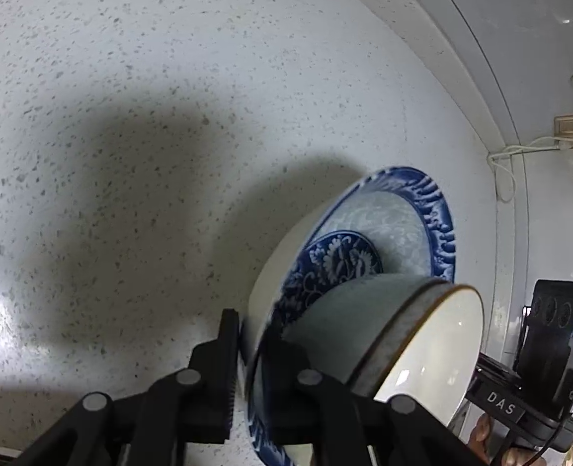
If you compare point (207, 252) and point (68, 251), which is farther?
point (207, 252)

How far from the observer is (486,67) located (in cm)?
30.6

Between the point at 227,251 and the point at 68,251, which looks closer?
the point at 68,251

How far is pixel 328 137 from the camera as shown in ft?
0.604

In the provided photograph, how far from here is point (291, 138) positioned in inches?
6.42

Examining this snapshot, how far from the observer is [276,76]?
0.515ft

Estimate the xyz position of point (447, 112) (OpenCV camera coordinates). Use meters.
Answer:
(0.229, -0.167, 0.362)

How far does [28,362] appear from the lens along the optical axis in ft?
0.249

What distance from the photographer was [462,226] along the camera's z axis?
382mm

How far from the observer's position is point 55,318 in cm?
8.6

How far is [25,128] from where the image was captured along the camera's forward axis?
0.253ft

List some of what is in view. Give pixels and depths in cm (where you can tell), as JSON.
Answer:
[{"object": "speckled counter", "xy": [58, 102], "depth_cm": 8.5}, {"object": "grey bowl", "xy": [361, 316]}]

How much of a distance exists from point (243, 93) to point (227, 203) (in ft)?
0.190

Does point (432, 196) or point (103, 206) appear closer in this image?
point (103, 206)

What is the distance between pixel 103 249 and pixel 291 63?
147 mm

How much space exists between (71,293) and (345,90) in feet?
0.671

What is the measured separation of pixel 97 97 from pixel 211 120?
0.053 meters

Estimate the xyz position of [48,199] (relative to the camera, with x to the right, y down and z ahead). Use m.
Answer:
(-0.085, -0.013, 0.086)
